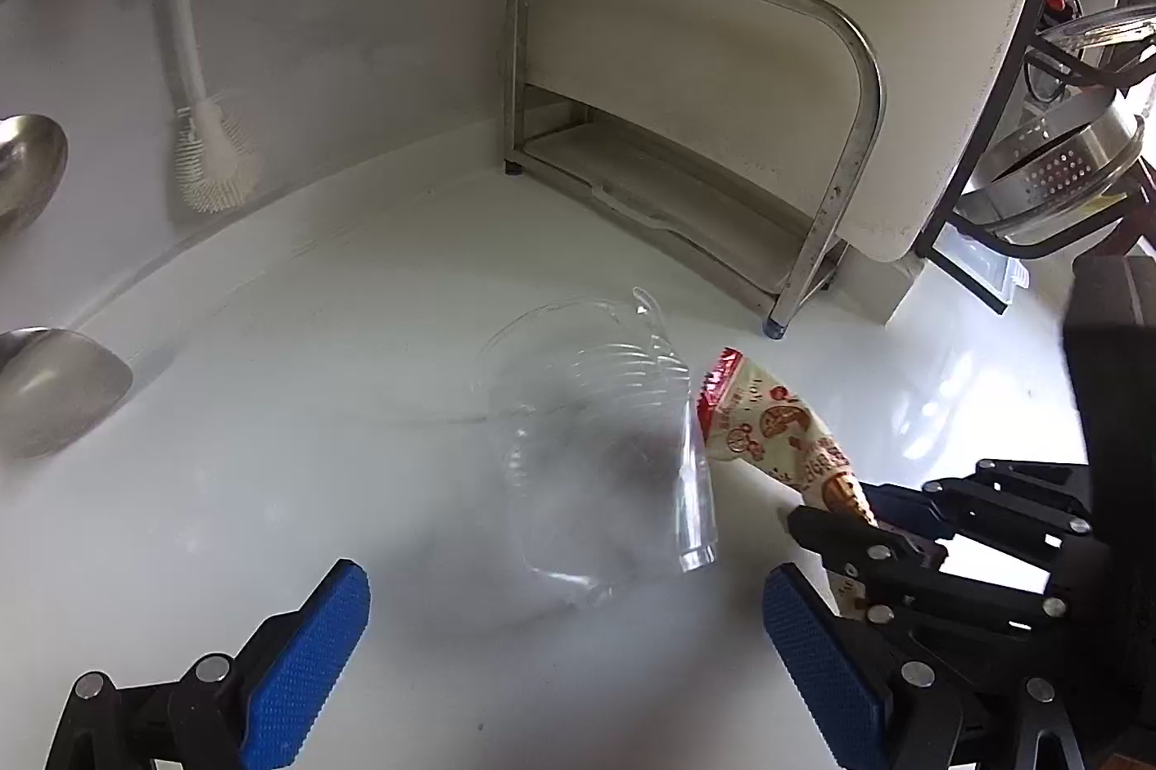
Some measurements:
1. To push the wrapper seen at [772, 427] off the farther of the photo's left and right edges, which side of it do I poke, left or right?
Right.
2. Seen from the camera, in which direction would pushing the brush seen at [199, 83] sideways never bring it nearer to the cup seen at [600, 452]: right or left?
Left.
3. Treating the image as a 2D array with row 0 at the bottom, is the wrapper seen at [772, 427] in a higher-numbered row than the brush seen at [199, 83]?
No.
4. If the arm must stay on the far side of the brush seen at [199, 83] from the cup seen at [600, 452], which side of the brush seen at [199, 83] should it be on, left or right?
Left.
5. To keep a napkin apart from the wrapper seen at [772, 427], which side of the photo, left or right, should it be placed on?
Left.
